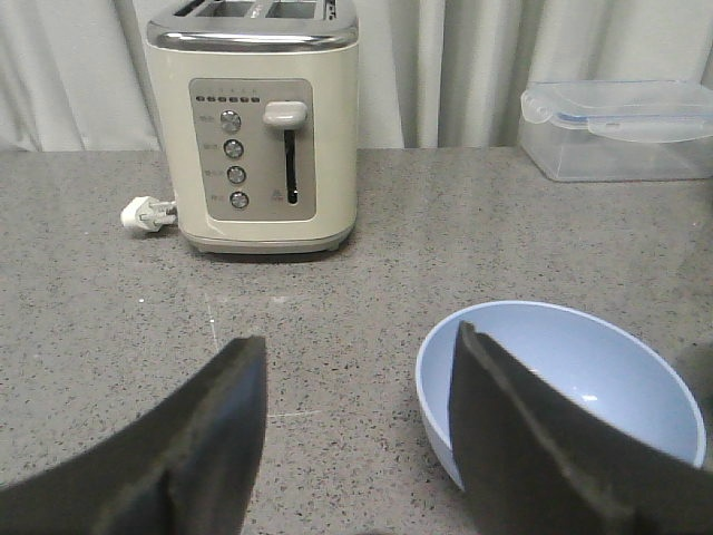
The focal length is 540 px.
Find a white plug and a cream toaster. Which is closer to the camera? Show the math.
White plug: at (147, 214), depth ≈ 47.5 cm
Cream toaster: at (253, 78), depth ≈ 36.7 cm
Compare the depths: 36.7 < 47.5
Closer to the camera: cream toaster
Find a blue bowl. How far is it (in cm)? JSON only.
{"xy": [583, 356], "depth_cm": 31.9}
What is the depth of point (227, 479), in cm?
8.8
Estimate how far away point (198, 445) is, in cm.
7.7
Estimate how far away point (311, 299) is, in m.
0.415
